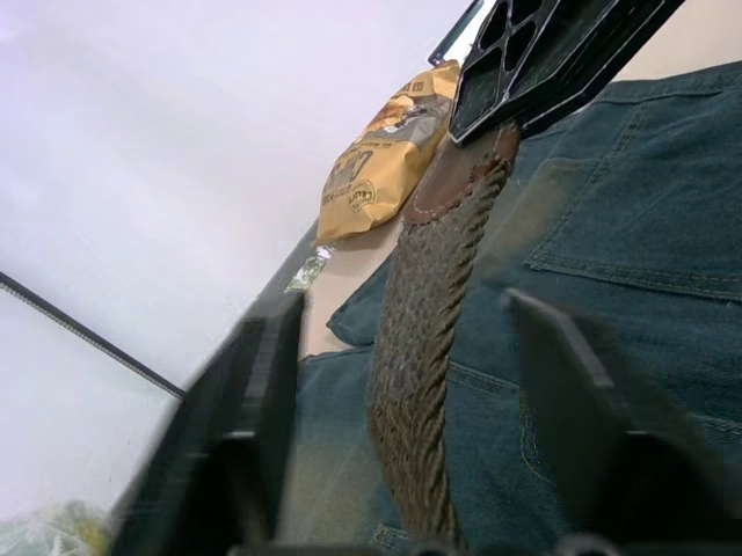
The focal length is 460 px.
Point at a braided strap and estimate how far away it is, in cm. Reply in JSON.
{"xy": [429, 348], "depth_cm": 8.8}
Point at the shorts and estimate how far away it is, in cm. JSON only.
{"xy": [648, 232], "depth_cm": 23.8}
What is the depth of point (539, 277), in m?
0.275
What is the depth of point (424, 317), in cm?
9.1
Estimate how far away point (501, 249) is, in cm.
32.4
